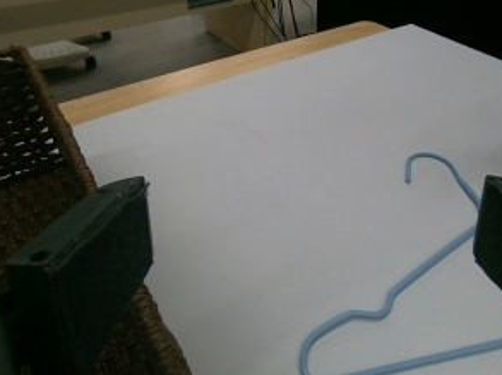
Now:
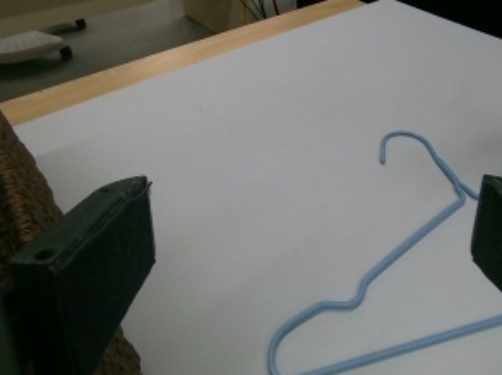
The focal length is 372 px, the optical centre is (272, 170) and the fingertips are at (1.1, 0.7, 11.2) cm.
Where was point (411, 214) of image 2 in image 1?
[436, 232]
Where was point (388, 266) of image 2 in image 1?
[414, 280]
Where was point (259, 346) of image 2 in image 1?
[291, 349]
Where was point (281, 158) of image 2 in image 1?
[309, 173]
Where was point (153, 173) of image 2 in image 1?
[186, 179]
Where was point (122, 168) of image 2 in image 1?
[160, 174]
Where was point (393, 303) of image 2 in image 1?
[419, 316]
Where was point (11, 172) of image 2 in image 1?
[86, 171]
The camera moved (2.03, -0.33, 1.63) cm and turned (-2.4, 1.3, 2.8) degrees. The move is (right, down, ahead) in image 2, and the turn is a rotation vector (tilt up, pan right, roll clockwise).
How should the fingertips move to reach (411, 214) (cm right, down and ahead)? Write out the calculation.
Same point in image 1: (436, 232)
Lens distortion: small
Corrected for the turn = (436, 232) rotated by (2.4, -1.3, -2.8) degrees = (428, 208)
Parallax in x = 428 - 411 = 17 px
Pixels from centre = 428 - 272 = 156 px
Depth = (focal length · move right - pixels from centre · move ahead) / parallax = (372 · 2.03 - 156 · 1.63) / 17 = (755.16 - 254.28) / 17 = 500.88 / 17 = 29.5 cm
Right of the camera = (x - centre x) · depth / focal length = (411 - 272) · 29.5 / 372 = 11.0 cm
Down from the camera = (y - centre y) · depth / focal length = (214 - 170) · 29.5 / 372 = 3.5 cm
From the fingertips = (right, down, depth) - fingertips = (11.0, 3.5, 29.5) - (1.1, 0.7, 11.2) = (9.9, 2.8, 18.3) cm
If I closed now, would that point be between the fingertips? no
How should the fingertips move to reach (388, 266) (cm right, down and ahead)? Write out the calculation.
Same point in image 1: (414, 280)
Lens distortion: small
Corrected for the turn = (414, 280) rotated by (2.4, -1.3, -2.8) degrees = (408, 256)
Parallax in x = 408 - 388 = 20 px
Pixels from centre = 408 - 272 = 136 px
Depth = (focal length · move right - pixels from centre · move ahead) / parallax = (372 · 2.03 - 136 · 1.63) / 20 = (755.16 - 221.68) / 20 = 533.48 / 20 = 26.7 cm
Right of the camera = (x - centre x) · depth / focal length = (388 - 272) · 26.7 / 372 = 8.3 cm
Down from the camera = (y - centre y) · depth / focal length = (266 - 170) · 26.7 / 372 = 6.9 cm
From the fingertips = (right, down, depth) - fingertips = (8.3, 6.9, 26.7) - (1.1, 0.7, 11.2) = (7.2, 6.2, 15.5) cm
If I closed now, would that point be between the fingertips? no
